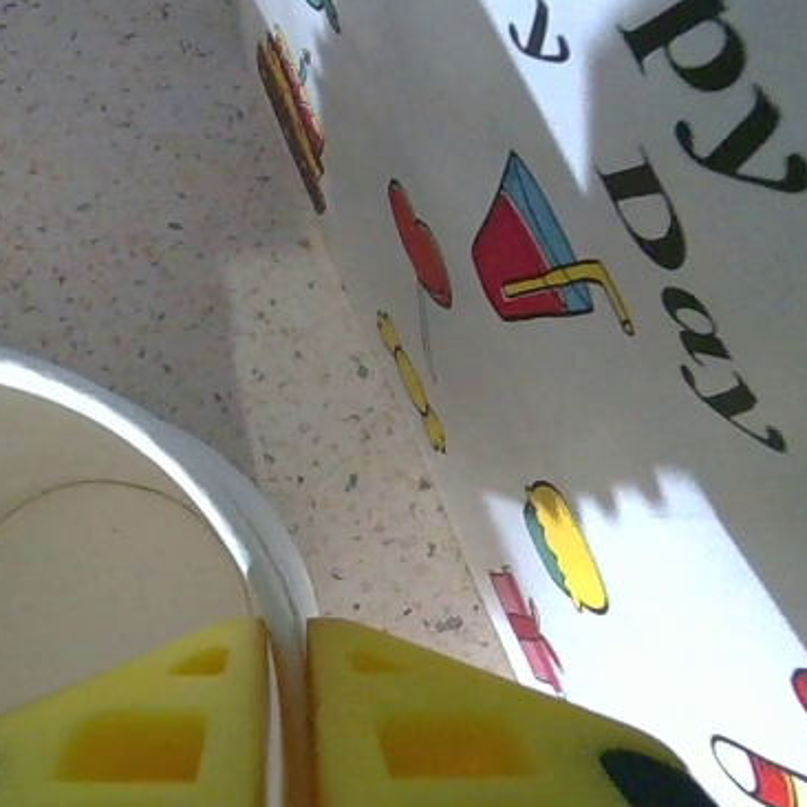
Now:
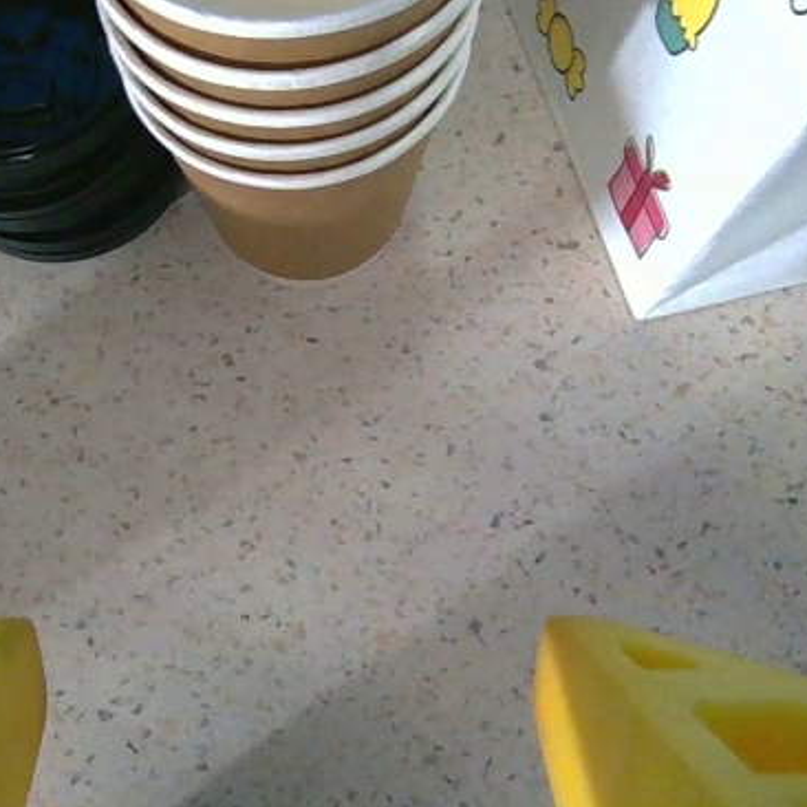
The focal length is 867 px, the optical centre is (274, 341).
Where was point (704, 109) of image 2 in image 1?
[597, 671]
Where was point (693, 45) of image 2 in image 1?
[578, 605]
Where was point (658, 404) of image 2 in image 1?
out of view
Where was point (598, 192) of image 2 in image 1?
[479, 569]
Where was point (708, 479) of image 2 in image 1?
out of view
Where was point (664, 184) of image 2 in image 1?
[551, 651]
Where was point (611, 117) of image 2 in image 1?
[483, 523]
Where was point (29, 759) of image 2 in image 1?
on the gripper
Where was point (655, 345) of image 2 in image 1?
hidden
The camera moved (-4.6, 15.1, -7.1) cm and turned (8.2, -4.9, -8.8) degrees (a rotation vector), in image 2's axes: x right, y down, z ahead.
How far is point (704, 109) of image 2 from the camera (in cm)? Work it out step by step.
Match in image 1: (597, 671)
Lens distortion: small
With the camera's turn undone = (597, 671) rotated by (-8.2, 4.9, 8.8) degrees = (641, 896)
Parallax in y = 896 - 109 = 787 px
Pixels from centre = 896 - 341 = 555 px
Depth = (focal length · move down - pixels from centre · move ahead) / parallax = (867 · 15.1 - 555 · (-7.1)) / 787 = (13091.7 - (-3940.5)) / 787 = 17032.2 / 787 = 21.6 cm
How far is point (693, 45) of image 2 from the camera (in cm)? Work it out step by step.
Match in image 1: (578, 605)
Lens distortion: small
With the camera's turn undone = (578, 605) rotated by (-8.2, 4.9, 8.8) degrees = (627, 814)
Parallax in y = 814 - 45 = 769 px
Pixels from centre = 814 - 341 = 473 px
Depth = (focal length · move down - pixels from centre · move ahead) / parallax = (867 · 15.1 - 473 · (-7.1)) / 769 = (13091.7 - (-3358.3)) / 769 = 16450 / 769 = 21.4 cm
